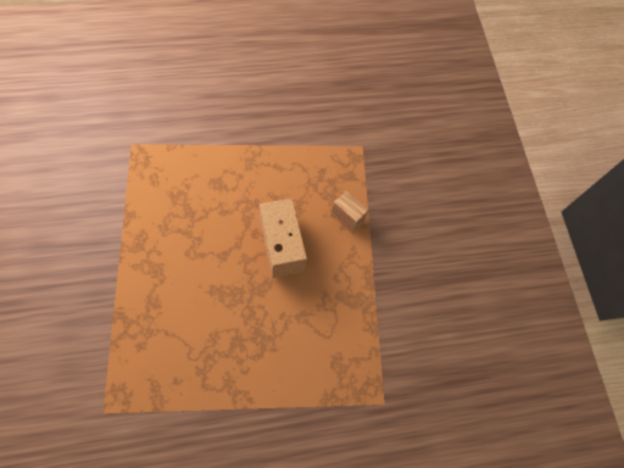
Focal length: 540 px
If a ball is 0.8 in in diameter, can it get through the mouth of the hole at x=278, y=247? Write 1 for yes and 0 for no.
0
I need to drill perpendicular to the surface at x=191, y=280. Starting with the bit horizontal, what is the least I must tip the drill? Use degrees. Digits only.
90
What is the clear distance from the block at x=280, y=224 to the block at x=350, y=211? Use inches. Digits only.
2.0
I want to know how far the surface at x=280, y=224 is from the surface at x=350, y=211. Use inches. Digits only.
3.5
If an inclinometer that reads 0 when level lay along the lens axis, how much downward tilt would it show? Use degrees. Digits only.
67
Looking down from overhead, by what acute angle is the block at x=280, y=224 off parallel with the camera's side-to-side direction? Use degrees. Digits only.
77
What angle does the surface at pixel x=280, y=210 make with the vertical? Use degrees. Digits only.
90
